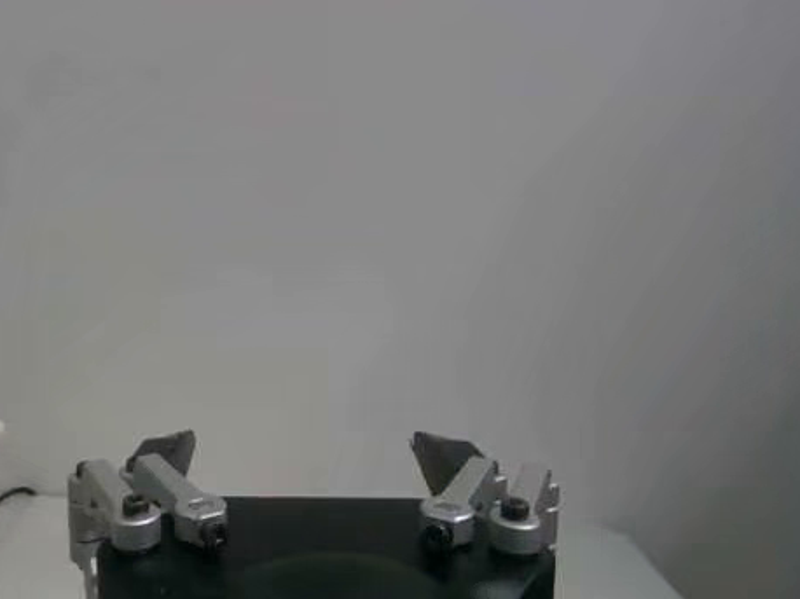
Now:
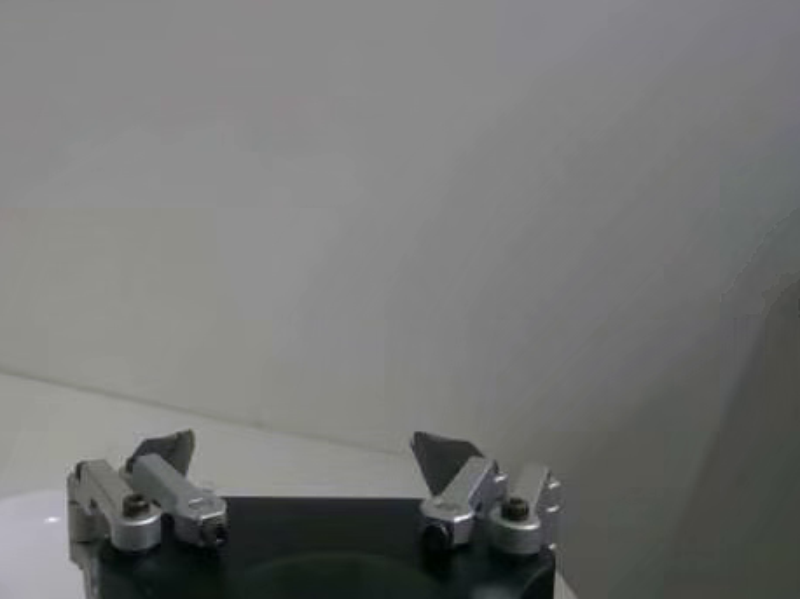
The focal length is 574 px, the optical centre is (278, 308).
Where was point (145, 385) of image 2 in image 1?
[253, 490]
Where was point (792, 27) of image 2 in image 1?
out of view
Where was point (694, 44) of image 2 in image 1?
[745, 57]
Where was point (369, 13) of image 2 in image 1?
[400, 103]
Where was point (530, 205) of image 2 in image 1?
[602, 251]
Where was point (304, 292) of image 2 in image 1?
[389, 377]
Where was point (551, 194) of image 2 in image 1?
[622, 236]
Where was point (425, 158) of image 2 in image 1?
[484, 227]
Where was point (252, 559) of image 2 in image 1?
on the gripper
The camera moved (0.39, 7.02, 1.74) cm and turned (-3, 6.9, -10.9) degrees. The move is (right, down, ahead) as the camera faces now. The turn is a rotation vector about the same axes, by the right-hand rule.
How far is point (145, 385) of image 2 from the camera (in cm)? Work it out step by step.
Match in image 1: (253, 490)
Lens distortion: small
Without the rotation = (253, 490) rotated by (3, -6.9, 10.9) degrees = (153, 446)
Shift in y = 446 - 385 = 61 px
Pixels from centre = 446 - 308 = 138 px
Depth = (focal length * move down - pixels from centre * move ahead) / shift = (574 * 7.02 - 138 * 1.74) / 61 = (4029.48 - 240.12) / 61 = 3789.36 / 61 = 62.1 cm
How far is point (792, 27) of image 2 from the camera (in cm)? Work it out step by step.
Match in image 1: out of view, so can't triangulate
Depth: about 51.5 cm
